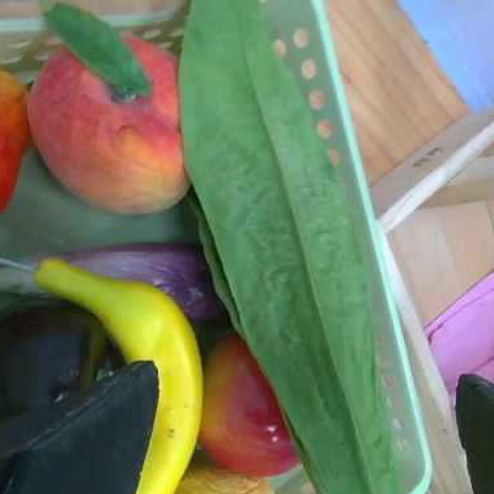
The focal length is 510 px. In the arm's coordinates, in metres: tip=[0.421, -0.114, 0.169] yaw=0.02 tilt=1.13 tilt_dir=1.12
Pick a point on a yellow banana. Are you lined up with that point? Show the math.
Yellow banana: pixel (147, 323)
Where the gripper would land, going straight down: (108, 365)
Error right in the image: about -0.005 m (measured parallel to the ground, though from here the point appears right of the landing spot)
Error up in the image: about 0.020 m
Image right, in the arm's axes = (cos(yaw), sin(yaw)) = (cos(0.02), sin(0.02)) = (1.000, 0.020)
Image up, in the arm's axes = (-sin(yaw), cos(yaw)) = (-0.020, 1.000)
Move = error right * image right + error up * image up = -0.005 * (1.000, 0.020) + 0.020 * (-0.020, 1.000) = (-0.005, 0.020) m
New position = tip + move = (0.421, -0.114) + (-0.005, 0.020) = (0.416, -0.094) m
Length of the move = sqrt((-0.005)^2 + 0.020^2) = 0.021 m
Lined up (within 0.02 m)? 0.021 >= 0.02, so no
